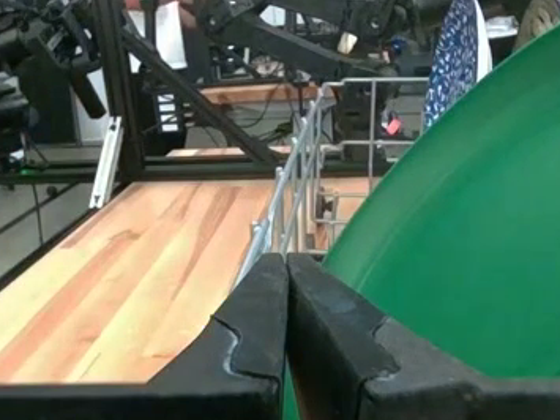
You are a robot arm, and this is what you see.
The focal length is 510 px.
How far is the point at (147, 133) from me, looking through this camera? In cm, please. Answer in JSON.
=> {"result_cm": 83.3}
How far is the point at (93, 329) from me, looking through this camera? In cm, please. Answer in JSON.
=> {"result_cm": 43.1}
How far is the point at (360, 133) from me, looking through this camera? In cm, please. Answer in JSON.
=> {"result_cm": 74.0}
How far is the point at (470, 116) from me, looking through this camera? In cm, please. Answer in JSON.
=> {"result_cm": 30.3}
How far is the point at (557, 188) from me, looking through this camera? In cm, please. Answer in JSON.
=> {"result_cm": 22.0}
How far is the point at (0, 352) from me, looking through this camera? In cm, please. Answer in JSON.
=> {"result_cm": 40.6}
